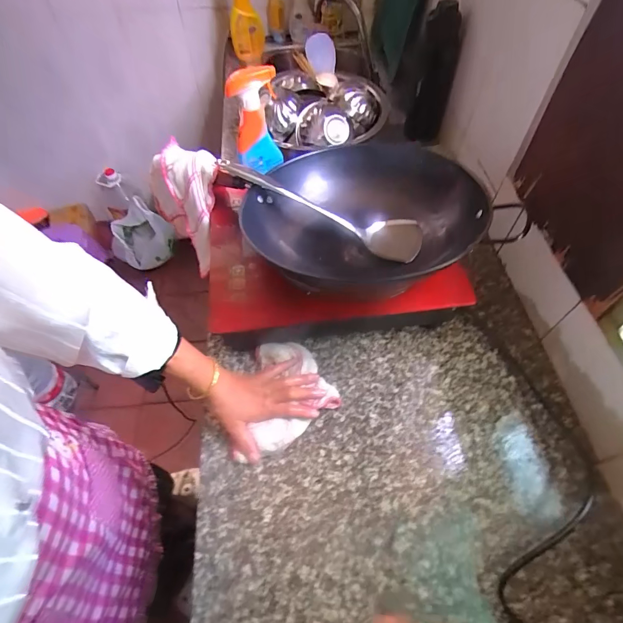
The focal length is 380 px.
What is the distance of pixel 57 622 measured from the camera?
0.468m

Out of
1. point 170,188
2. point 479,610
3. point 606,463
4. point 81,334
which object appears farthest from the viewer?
point 170,188

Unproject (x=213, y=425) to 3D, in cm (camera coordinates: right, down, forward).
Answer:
(-14.6, 17.0, 57.1)

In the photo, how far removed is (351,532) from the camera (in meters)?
0.497

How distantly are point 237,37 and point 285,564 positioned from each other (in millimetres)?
1354

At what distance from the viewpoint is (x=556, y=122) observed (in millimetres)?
586

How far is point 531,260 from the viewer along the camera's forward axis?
852 millimetres

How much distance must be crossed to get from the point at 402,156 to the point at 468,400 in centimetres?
41.9

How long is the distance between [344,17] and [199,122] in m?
0.681

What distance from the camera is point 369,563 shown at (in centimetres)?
47.6

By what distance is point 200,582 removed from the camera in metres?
0.466

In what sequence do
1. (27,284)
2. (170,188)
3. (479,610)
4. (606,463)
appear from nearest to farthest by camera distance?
(27,284)
(479,610)
(606,463)
(170,188)

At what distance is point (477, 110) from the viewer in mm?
1088

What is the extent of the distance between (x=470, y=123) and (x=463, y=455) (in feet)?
3.184

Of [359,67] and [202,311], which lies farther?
[202,311]

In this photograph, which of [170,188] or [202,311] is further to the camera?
[202,311]

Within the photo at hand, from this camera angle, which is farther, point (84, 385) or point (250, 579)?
point (84, 385)

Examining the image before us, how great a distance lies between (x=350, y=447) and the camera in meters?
0.556

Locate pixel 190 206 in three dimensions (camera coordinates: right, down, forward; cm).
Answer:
(-21.7, -18.9, 68.6)

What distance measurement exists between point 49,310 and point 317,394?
1.151 feet

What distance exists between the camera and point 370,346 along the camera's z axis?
0.646 m

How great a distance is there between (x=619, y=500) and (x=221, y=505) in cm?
53.4

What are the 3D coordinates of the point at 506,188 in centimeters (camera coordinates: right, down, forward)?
(36.8, -23.3, 72.2)
